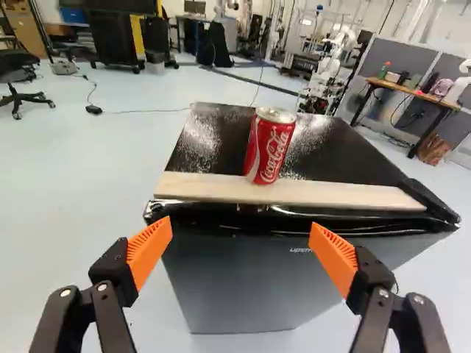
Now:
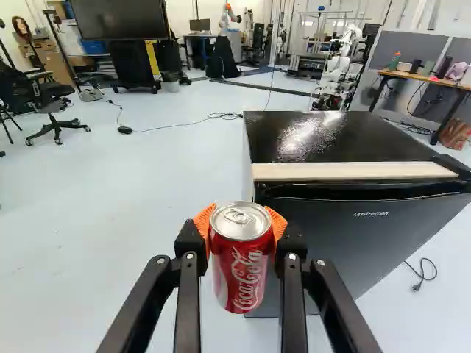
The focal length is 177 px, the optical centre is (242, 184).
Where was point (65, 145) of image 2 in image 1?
[24, 120]
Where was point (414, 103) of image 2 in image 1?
[397, 115]
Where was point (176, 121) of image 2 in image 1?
[155, 106]
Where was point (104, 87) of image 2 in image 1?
[80, 61]
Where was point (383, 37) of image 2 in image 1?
[376, 44]
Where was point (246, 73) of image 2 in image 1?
[238, 65]
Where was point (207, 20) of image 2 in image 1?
[203, 4]
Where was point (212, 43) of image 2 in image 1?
[206, 28]
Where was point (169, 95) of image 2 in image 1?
[152, 77]
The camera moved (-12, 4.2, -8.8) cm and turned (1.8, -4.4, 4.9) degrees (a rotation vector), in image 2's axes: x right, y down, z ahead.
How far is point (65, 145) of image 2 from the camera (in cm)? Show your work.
Same point in image 1: (24, 120)
Lens distortion: too large to triangulate
Depth ≈ 202.2 cm
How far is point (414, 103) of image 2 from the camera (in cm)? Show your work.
Same point in image 1: (397, 115)
Lens distortion: too large to triangulate
Depth ≈ 261.6 cm
